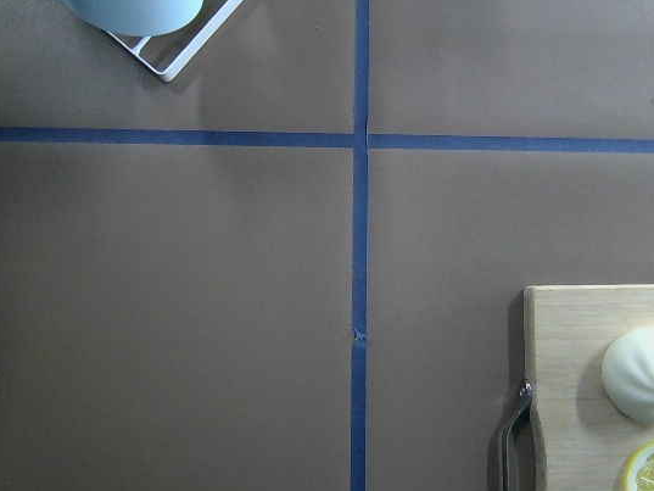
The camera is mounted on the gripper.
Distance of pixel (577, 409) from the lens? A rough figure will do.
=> It's 14 inches away.
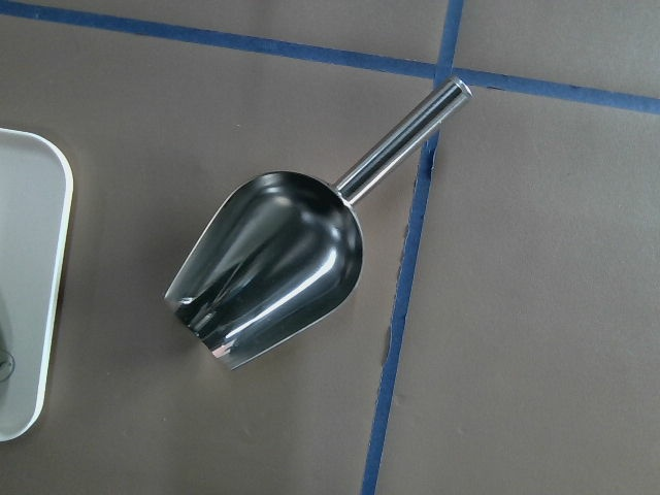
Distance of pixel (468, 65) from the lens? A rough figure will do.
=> It's 13 inches away.
